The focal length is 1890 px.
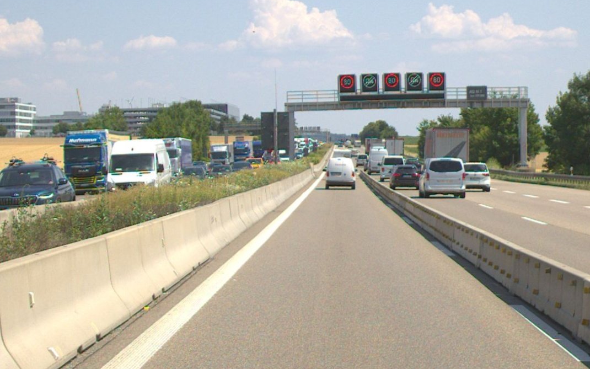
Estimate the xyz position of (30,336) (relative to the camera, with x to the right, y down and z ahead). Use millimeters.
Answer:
(-1815, 1035, 13011)

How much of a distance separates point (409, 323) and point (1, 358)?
685 centimetres

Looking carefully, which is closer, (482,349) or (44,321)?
(44,321)

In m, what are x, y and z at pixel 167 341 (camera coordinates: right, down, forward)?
(-1.09, 1.34, 16.24)

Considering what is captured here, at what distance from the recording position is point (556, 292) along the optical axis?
2001 cm

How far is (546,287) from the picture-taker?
68.1 ft

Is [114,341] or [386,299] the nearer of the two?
[114,341]

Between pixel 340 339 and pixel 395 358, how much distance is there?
5.46 feet

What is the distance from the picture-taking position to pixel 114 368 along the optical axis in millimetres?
13956

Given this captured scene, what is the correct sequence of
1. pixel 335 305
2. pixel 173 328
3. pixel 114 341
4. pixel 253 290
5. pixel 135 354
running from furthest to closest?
pixel 253 290 → pixel 335 305 → pixel 173 328 → pixel 114 341 → pixel 135 354

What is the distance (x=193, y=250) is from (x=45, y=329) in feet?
39.9

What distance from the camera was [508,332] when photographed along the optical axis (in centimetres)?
1715

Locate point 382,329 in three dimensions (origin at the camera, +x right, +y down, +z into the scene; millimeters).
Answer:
(817, 1338, 17510)

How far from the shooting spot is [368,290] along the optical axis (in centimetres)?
2273

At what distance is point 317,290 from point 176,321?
189 inches

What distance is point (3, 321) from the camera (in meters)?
12.2

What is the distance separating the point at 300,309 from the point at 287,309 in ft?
0.45

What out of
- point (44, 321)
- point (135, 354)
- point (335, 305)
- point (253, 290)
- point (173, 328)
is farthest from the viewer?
point (253, 290)

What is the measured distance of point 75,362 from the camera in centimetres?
1399

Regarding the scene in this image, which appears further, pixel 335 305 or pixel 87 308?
pixel 335 305

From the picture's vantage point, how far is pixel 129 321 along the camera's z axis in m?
17.2

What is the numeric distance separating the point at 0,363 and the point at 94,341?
337cm

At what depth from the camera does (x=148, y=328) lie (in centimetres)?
1753
